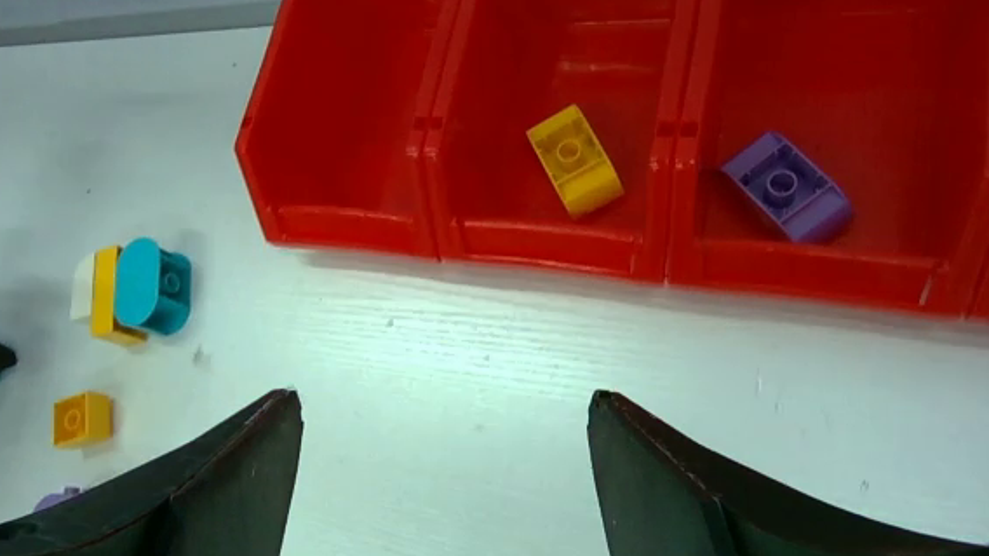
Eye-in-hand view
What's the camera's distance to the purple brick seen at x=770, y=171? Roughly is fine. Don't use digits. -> three hundred thirty-eight millimetres
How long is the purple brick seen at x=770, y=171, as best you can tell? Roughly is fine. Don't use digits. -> fifty-eight millimetres
